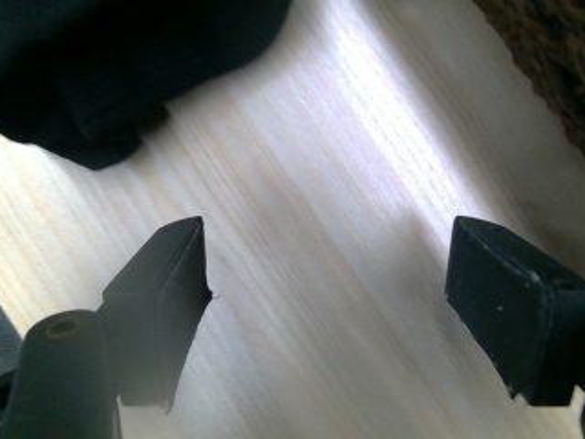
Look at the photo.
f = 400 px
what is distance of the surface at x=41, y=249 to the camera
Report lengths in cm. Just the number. 13.4
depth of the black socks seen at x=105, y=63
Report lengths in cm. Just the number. 10.6
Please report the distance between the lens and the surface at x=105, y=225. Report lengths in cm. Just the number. 13.1
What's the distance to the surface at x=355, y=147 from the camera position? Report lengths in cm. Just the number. 12.1
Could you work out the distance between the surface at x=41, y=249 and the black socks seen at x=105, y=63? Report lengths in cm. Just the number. 6.8
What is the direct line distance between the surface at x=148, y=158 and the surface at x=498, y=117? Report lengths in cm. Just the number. 10.8
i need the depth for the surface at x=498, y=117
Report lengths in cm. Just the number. 11.6
